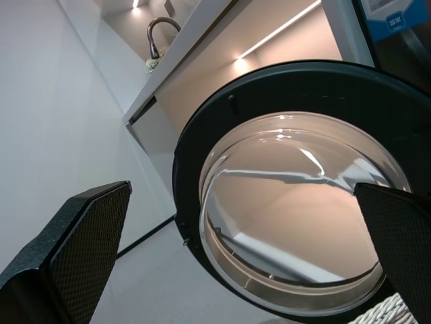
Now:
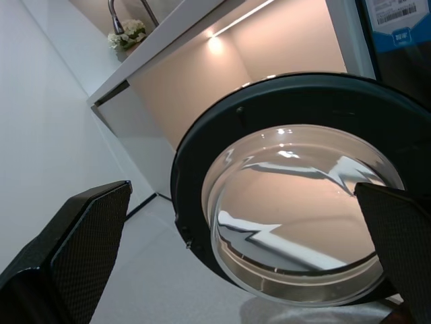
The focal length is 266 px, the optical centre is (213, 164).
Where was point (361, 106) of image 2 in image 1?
[351, 90]
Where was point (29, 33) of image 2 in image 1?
[79, 59]
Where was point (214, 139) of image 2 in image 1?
[209, 128]
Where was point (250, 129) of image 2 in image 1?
[242, 118]
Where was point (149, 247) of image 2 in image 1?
[167, 263]
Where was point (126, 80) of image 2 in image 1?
[154, 96]
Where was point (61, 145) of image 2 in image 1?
[96, 159]
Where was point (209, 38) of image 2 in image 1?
[235, 59]
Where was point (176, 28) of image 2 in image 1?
[190, 37]
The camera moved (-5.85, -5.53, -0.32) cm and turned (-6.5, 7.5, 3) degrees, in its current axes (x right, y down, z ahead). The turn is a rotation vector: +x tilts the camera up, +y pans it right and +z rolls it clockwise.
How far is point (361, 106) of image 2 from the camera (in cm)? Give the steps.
Match in image 1: (351, 90)
Lens distortion: small
Without the rotation = (351, 90) rotated by (6.5, -7.5, -3) degrees = (309, 55)
Parallax in x = 309 - 361 = -52 px
Pixels from centre = 309 - 213 = 96 px
Depth = (focal length * move right - pixels from centre * move ahead) / parallax = (266 * (-5.85) - 96 * (-0.32)) / (-52) = (-1556.1 - (-30.72)) / (-52) = -1525.38 / (-52) = 29.3 cm
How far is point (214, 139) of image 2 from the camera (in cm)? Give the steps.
Match in image 1: (209, 128)
Lens distortion: small
Without the rotation = (209, 128) rotated by (6.5, -7.5, -3) degrees = (171, 97)
Parallax in x = 171 - 214 = -43 px
Pixels from centre = 171 - 213 = -42 px
Depth = (focal length * move right - pixels from centre * move ahead) / parallax = (266 * (-5.85) - (-42) * (-0.32)) / (-43) = (-1556.1 - 13.44) / (-43) = -1569.54 / (-43) = 36.5 cm
